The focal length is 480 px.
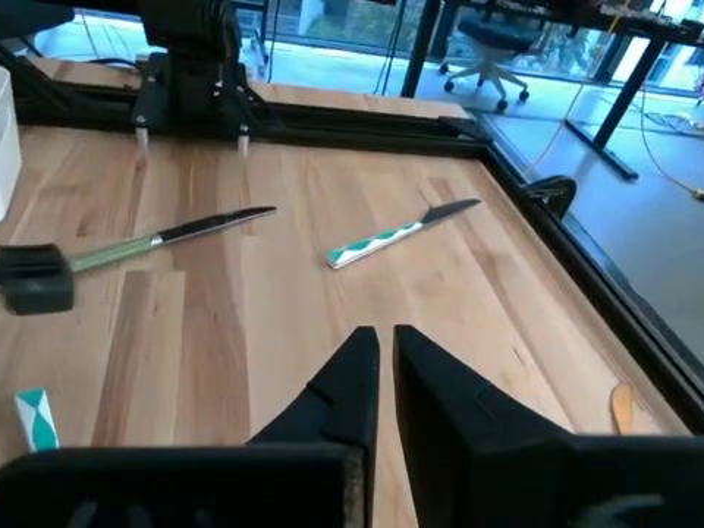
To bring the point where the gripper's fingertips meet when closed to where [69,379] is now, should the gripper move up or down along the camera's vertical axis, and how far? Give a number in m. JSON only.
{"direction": "down", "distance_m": 0.052}

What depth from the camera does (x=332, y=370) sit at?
3.16 inches

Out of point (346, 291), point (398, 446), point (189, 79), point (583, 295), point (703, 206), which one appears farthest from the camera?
point (703, 206)

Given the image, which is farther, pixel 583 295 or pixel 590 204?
pixel 590 204

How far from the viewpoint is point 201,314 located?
1.134 feet

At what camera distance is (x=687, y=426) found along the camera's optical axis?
1.182 ft

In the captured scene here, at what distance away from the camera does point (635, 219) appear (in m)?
2.568

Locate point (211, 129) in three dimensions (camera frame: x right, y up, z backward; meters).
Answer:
(-0.155, 0.149, -0.523)

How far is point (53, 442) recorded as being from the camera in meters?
0.249

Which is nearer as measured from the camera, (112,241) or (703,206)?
(112,241)

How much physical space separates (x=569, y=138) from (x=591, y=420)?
11.008ft

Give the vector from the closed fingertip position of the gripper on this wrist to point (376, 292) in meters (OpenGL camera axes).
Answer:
(0.012, -0.005, -0.294)

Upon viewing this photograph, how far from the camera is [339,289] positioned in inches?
15.62

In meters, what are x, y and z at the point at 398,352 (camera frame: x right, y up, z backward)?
(0.009, -0.017, -0.094)

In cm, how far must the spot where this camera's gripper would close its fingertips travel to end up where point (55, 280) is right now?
21.6

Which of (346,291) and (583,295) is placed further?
(583,295)

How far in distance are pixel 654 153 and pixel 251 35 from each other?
2.947 meters

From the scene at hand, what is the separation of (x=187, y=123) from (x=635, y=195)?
115.48 inches

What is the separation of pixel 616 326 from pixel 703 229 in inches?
109.82

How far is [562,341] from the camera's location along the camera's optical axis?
40.4 centimetres

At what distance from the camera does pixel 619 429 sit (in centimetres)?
34.6

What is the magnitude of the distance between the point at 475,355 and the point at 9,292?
12.13 inches

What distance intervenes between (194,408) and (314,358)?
8.8cm

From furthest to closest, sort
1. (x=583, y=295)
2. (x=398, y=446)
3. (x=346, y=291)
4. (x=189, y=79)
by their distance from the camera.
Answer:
(x=189, y=79), (x=583, y=295), (x=346, y=291), (x=398, y=446)

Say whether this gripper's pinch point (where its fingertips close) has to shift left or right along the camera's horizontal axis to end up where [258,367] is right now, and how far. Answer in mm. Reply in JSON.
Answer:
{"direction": "left", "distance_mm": 71}

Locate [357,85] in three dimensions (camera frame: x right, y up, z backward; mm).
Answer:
(31, 1131, -3021)

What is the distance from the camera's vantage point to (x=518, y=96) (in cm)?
360.2
